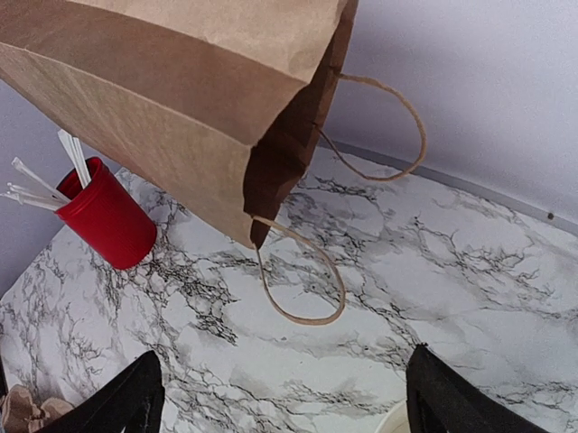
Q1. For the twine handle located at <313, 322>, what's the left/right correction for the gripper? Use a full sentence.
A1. Lining my fingers up with the twine handle located at <313, 322> takes a sideways move of 34 mm right.

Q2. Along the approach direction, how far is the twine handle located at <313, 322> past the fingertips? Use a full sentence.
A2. The approach depth from the fingertips to the twine handle located at <313, 322> is about 174 mm.

